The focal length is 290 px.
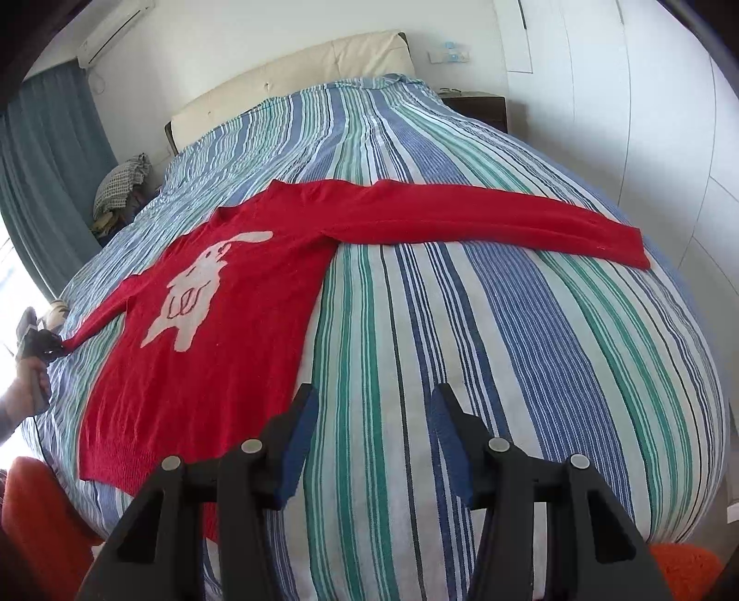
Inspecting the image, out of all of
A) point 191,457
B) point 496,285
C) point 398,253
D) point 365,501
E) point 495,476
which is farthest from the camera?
point 398,253

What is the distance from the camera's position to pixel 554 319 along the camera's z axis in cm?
17.4

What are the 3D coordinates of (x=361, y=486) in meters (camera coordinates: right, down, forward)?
(-0.005, 0.093, 0.136)

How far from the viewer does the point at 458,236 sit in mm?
256

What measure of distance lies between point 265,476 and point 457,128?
25.76 inches

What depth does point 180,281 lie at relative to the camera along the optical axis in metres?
0.33

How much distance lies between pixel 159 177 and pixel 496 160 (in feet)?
8.36

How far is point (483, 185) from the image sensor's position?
30.6cm

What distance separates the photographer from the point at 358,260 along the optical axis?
26.9 cm

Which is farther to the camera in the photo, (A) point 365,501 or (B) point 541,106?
(B) point 541,106

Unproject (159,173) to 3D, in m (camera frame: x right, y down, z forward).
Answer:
(-1.771, -1.198, 1.634)

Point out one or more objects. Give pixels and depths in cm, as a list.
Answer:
- bed (531, 347): 16.5 cm
- cream headboard (287, 88): 115.6 cm

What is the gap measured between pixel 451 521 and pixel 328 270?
0.757 feet

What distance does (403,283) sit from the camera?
0.23 meters

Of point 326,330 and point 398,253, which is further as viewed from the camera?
point 398,253

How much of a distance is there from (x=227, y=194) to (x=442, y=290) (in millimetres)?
612

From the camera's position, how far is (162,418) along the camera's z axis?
178 millimetres

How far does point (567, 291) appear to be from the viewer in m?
0.18
